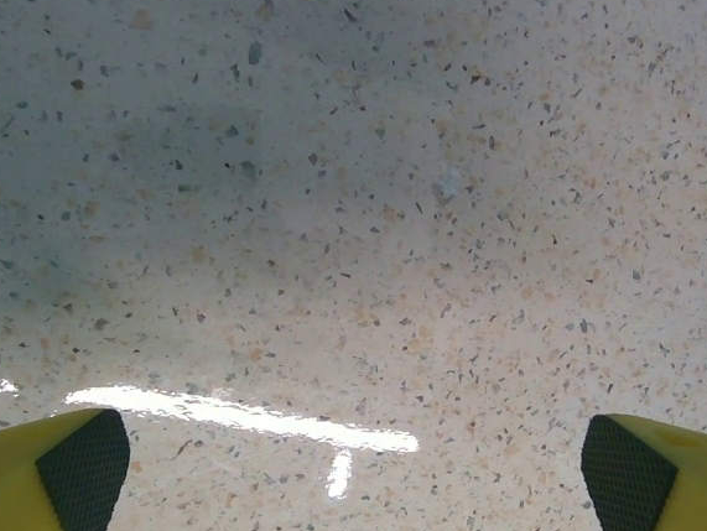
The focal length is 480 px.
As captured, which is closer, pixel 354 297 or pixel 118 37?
pixel 118 37

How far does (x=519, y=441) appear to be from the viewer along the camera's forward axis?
0.17 metres

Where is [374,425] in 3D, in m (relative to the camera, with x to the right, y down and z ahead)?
(0.007, 0.050, 0.150)

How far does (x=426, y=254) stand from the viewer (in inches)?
5.63

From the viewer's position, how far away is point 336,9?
12.1 centimetres

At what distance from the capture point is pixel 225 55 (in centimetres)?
11.6

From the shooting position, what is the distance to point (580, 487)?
0.18 meters

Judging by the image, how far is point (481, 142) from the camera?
14.1 centimetres

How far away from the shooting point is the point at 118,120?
11.2 cm

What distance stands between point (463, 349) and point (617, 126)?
8.7 centimetres

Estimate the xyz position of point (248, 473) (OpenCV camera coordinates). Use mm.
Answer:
(-31, 61, 141)

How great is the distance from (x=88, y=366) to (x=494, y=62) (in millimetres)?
138

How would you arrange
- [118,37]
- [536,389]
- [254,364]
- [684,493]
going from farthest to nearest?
1. [536,389]
2. [254,364]
3. [118,37]
4. [684,493]

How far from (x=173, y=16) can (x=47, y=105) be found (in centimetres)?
3.5

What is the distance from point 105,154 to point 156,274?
3.1 centimetres

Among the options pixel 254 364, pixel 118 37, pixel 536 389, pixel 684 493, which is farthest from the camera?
pixel 536 389

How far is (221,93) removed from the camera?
0.12 meters

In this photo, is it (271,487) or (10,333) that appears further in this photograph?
(271,487)

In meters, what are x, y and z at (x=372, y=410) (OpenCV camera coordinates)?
(0.006, 0.044, 0.149)

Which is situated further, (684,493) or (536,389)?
(536,389)

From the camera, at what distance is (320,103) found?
0.410 ft

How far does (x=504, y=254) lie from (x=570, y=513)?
10.9 centimetres

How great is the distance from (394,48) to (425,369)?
0.309 feet
